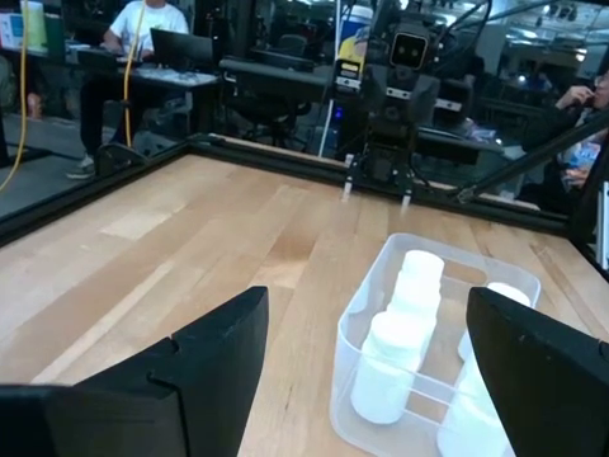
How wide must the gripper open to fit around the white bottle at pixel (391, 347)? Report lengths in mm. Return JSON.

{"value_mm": 32}

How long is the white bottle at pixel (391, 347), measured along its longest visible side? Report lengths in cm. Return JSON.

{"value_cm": 7.2}

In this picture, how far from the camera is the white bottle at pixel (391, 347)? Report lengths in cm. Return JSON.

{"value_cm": 26.9}

